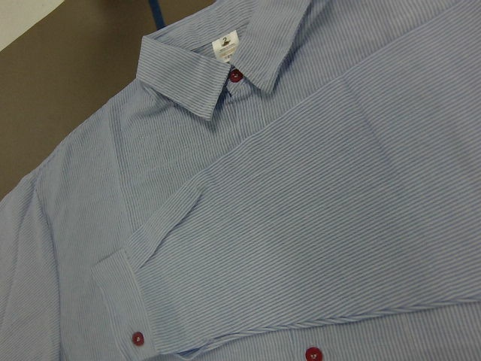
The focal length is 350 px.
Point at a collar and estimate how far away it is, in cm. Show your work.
Location: (191, 78)
Edge pixels: (153, 88), (302, 18)
Apparent size = √((302 - 153)² + (88 - 18)²) = 165 px
Physical size ≈ 15.2 cm
Distance = focal length × physical size / apparent size = 350 × 15.2 / 165 = 32.2 cm
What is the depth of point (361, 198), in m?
0.262
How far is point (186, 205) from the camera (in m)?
0.319
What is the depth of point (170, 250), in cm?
32.4
